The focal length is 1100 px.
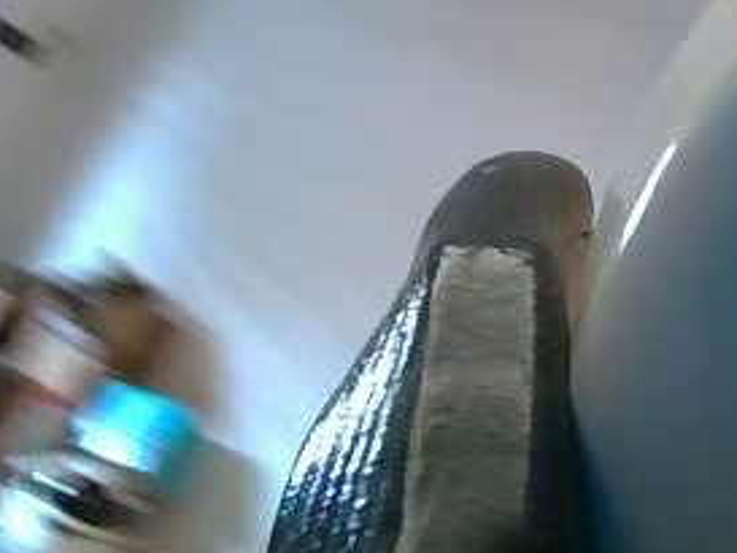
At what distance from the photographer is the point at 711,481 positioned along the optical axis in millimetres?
58

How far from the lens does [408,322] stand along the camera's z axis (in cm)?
6.6

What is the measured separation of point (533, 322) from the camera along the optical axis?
6.3 centimetres

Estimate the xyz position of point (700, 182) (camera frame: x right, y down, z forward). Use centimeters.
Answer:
(1.7, -0.5, 5.4)

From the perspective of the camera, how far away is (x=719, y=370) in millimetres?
56

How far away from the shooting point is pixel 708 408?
5.7cm

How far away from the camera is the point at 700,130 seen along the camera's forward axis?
0.054 m

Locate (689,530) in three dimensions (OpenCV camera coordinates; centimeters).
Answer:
(1.7, 1.4, 5.9)

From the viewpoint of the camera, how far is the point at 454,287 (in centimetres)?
6.7

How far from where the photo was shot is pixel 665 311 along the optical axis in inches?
2.19

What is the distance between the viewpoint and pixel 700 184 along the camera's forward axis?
0.176 feet

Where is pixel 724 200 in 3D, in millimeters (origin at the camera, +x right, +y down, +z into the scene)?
(18, -4, 53)
